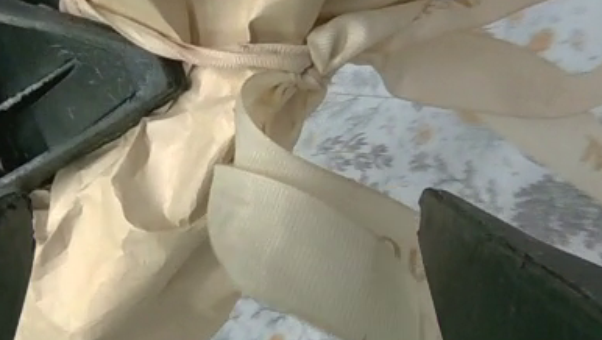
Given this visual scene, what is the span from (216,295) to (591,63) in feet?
1.016

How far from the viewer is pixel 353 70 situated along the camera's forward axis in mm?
634

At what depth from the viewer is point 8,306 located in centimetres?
12.7

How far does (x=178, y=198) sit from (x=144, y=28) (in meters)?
0.048

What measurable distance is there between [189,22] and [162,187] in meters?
0.049

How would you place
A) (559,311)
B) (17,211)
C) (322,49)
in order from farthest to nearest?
(322,49) → (17,211) → (559,311)

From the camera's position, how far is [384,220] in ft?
0.520

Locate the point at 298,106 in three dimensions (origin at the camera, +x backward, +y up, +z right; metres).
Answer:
(-0.189, 0.018, -0.001)

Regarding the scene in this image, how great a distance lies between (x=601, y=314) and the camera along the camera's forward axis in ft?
0.275

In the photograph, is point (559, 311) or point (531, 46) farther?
point (531, 46)

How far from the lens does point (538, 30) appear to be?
1.567 feet

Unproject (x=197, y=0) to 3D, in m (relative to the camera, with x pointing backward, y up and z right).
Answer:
(-0.166, 0.043, -0.026)

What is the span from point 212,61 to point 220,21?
11 millimetres

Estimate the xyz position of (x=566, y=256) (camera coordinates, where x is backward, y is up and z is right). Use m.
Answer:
(-0.107, -0.013, 0.040)

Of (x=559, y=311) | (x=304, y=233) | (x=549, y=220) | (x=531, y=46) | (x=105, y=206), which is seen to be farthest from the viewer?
(x=531, y=46)

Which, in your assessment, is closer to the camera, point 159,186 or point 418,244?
point 418,244

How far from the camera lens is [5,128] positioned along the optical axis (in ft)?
0.701

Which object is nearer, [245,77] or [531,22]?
[245,77]

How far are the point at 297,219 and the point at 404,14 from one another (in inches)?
2.63

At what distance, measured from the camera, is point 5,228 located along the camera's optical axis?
0.407 ft

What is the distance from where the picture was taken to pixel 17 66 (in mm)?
207

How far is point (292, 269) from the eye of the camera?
0.154m

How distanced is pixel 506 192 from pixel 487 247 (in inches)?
13.45
